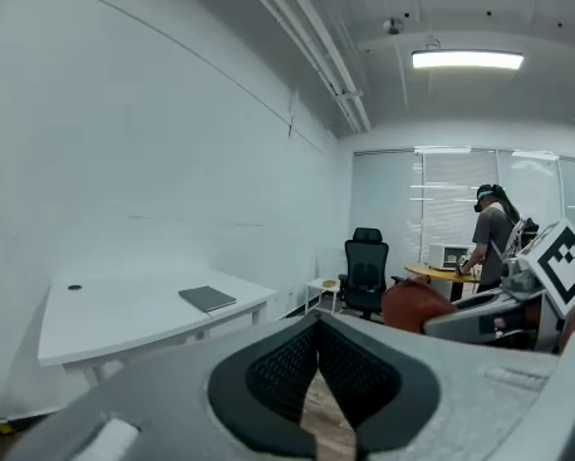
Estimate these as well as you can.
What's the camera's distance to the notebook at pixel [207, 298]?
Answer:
~76 cm
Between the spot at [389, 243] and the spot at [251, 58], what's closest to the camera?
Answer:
The spot at [251, 58]
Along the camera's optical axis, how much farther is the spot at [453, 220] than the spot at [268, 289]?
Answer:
~107 cm
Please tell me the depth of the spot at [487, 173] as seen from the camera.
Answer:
~172 cm
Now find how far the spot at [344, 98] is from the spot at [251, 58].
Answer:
~121 cm
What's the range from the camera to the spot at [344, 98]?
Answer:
~197 cm
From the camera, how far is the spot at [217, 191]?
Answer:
~132 cm
